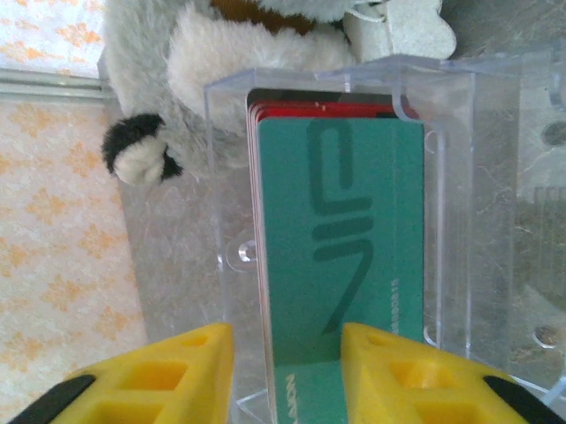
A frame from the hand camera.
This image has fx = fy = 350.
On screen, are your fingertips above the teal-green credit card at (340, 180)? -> No.
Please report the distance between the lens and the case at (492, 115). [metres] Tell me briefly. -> Estimated at 0.130 m.
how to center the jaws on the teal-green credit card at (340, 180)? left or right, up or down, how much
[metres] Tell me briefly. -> Correction is 0.013 m right and 0.041 m up.
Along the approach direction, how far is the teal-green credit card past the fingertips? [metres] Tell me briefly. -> Close to 0.013 m.
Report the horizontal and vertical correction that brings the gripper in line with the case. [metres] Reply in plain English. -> Needs 0.078 m right and 0.048 m up to point at the case.
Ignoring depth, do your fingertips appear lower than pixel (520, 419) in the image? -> No.
